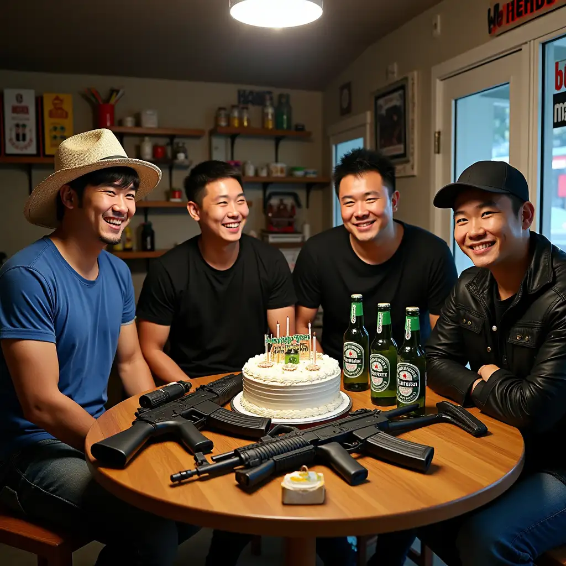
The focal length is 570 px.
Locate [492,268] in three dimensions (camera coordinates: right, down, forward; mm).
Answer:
(633, -44, 1717)

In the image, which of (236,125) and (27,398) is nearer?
(27,398)

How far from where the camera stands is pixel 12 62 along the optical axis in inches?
167

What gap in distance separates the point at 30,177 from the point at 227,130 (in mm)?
1635

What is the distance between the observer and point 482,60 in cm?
307

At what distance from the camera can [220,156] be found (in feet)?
16.3

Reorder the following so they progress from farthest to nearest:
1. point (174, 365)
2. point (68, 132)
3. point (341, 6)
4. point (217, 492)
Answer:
point (68, 132) > point (341, 6) > point (174, 365) > point (217, 492)

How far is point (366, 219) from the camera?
7.80ft

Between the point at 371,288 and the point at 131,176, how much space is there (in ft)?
3.55

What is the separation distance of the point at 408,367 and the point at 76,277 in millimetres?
1093

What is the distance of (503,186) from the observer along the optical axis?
1.63 meters

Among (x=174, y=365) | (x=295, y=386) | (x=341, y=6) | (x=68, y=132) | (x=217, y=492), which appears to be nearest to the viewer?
(x=217, y=492)

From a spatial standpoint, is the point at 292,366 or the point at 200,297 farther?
the point at 200,297

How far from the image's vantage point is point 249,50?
4.16 m

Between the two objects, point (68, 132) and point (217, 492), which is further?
point (68, 132)

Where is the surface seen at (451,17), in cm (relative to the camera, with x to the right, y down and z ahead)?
(97, -152, 326)

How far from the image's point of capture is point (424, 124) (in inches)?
144

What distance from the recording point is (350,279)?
247 cm

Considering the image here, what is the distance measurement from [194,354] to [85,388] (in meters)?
0.71

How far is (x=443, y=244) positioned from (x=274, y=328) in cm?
84

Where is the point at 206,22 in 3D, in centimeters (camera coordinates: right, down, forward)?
(-48, -163, 356)

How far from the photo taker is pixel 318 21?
11.8 ft

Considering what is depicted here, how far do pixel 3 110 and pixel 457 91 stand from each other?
3.31 metres
